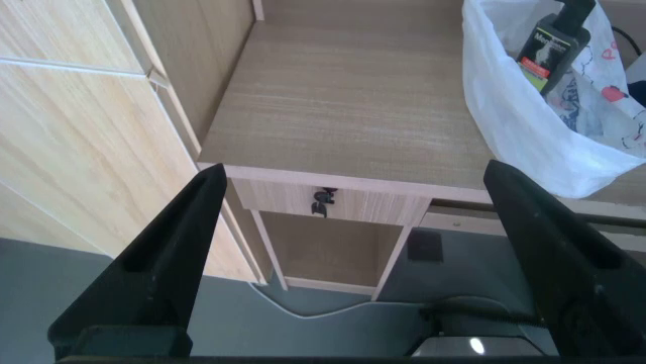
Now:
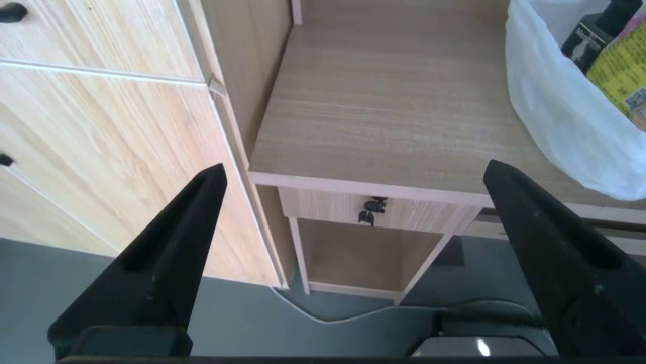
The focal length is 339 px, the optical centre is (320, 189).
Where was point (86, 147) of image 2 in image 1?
[44, 139]
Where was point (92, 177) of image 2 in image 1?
[56, 170]
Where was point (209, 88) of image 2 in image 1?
[149, 79]
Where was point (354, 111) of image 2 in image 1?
[307, 104]
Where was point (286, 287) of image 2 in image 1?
[264, 283]
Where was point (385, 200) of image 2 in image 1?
[334, 191]
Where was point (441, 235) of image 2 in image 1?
[400, 227]
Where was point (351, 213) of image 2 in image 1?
[306, 205]
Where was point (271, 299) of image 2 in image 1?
[250, 295]
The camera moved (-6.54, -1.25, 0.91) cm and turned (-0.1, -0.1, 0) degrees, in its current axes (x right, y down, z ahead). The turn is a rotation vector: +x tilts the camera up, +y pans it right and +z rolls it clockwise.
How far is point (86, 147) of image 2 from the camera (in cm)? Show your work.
Match in image 1: (44, 139)
Lens distortion: small
Corrected for the turn = (44, 139) rotated by (0.1, 0.1, 0) degrees = (45, 138)
Disparity in x = 45 − 86 = -41 px
Pixels from centre = 45 − 320 = -275 px
Depth = (focal length × move right − pixels from centre × move ahead) / disparity = (339 × (-6.54) − (-275) × 0.91) / (-41) = (-2217.06 − (-250.25)) / (-41) = -1966.81 / (-41) = 48.0 cm
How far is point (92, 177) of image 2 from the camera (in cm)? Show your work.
Match in image 1: (56, 170)
Lens distortion: small
Corrected for the turn = (56, 170) rotated by (0.1, 0.1, 0) degrees = (57, 169)
Disparity in x = 57 − 92 = -35 px
Pixels from centre = 57 − 320 = -263 px
Depth = (focal length × move right − pixels from centre × move ahead) / disparity = (339 × (-6.54) − (-263) × 0.91) / (-35) = (-2217.06 − (-239.33)) / (-35) = -1977.73 / (-35) = 56.5 cm
